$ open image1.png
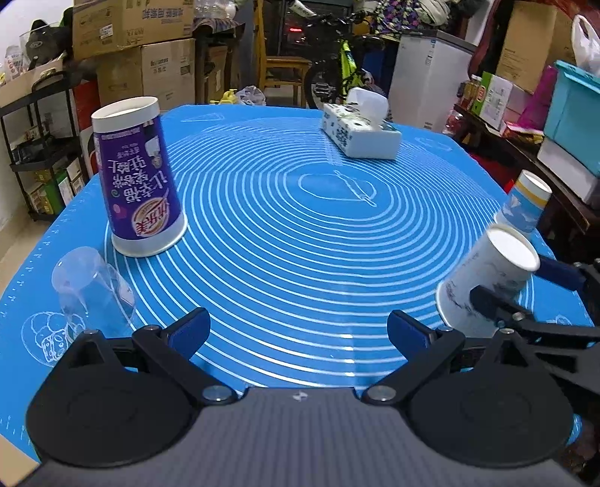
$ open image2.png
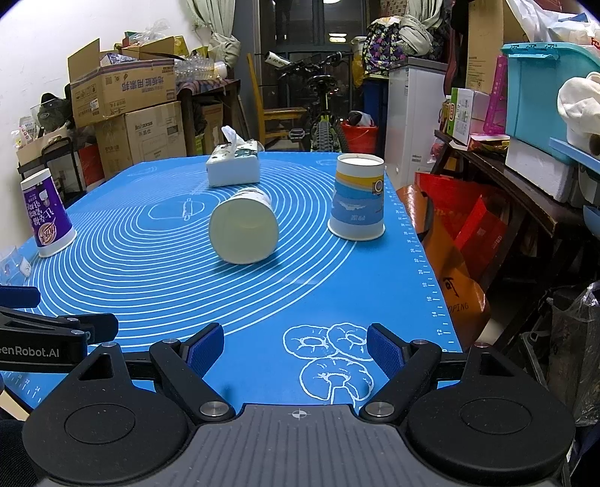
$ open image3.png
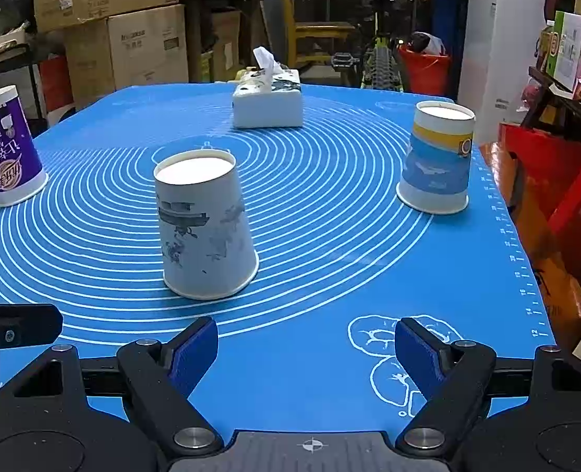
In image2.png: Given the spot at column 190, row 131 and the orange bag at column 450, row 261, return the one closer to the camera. The orange bag at column 450, row 261, I think.
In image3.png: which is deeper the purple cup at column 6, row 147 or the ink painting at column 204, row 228 The farther one is the purple cup.
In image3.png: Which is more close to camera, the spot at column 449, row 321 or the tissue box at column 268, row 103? The spot at column 449, row 321.
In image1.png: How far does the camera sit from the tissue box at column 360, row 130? About 0.375 m from the camera.
